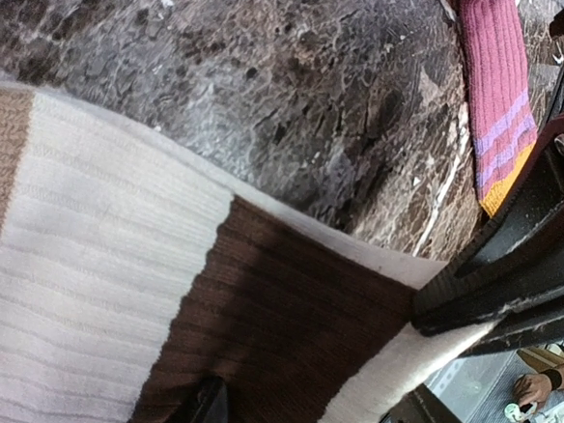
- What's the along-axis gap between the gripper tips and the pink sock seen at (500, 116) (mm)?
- 97 millimeters
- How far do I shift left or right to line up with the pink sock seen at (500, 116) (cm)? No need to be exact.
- Right by 10 centimeters
